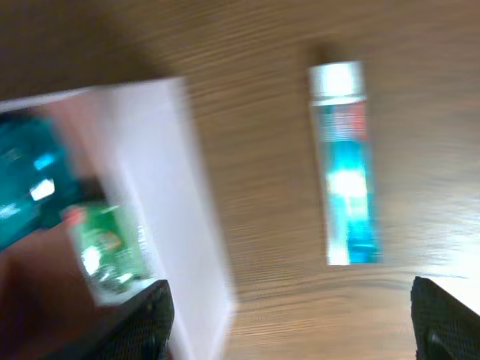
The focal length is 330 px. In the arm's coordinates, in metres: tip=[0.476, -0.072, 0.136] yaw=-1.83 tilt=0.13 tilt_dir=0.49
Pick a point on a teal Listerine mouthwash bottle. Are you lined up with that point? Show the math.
Teal Listerine mouthwash bottle: at (337, 79)
Spot straight below the gripper: (302, 161)
Offset right in the picture ≈ 0.019 m
Offset up in the picture ≈ 0.057 m
Picture right, in the arm's axes = (cos(yaw), sin(yaw)) = (cos(-1.83), sin(-1.83)) = (-0.256, -0.967)
Picture up, in the arm's axes = (-sin(yaw), cos(yaw)) = (0.967, -0.256)
Move = offset right * picture right + offset up * picture up = 0.019 * (-0.256, -0.967) + 0.057 * (0.967, -0.256) = (0.050, -0.033) m
Target = tip + move = (0.476, -0.072) + (0.050, -0.033) = (0.526, -0.105) m
Distance to move = sqrt(0.050^2 + (-0.033)^2) = 0.060 m
Lined up (within 0.02 m)? 0.060 >= 0.02, so no
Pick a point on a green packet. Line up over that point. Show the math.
Green packet: at (108, 249)
Spot straight below the gripper: (302, 161)
Offset right in the picture ≈ -0.142 m
Offset up in the picture ≈ -0.067 m
Picture right, in the arm's axes = (cos(yaw), sin(yaw)) = (cos(-1.83), sin(-1.83)) = (-0.256, -0.967)
Picture up, in the arm's axes = (-sin(yaw), cos(yaw)) = (0.967, -0.256)
Move = offset right * picture right + offset up * picture up = -0.142 * (-0.256, -0.967) + (-0.067) * (0.967, -0.256) = (-0.028, 0.154) m
Target = tip + move = (0.476, -0.072) + (-0.028, 0.154) = (0.448, 0.082) m
Distance to move = sqrt((-0.028)^2 + 0.154^2) = 0.157 m
Already lined up (within 0.02 m)? 0.157 >= 0.02, so no
